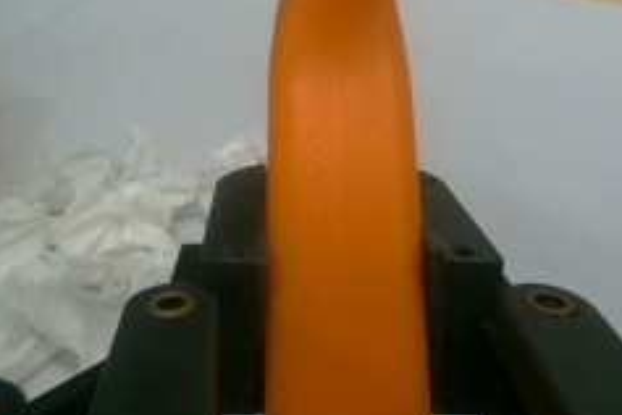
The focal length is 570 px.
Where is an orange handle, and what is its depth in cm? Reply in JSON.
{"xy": [347, 395], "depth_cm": 7.4}
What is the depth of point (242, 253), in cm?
7.9
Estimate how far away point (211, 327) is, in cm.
6.7
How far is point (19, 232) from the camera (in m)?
0.251
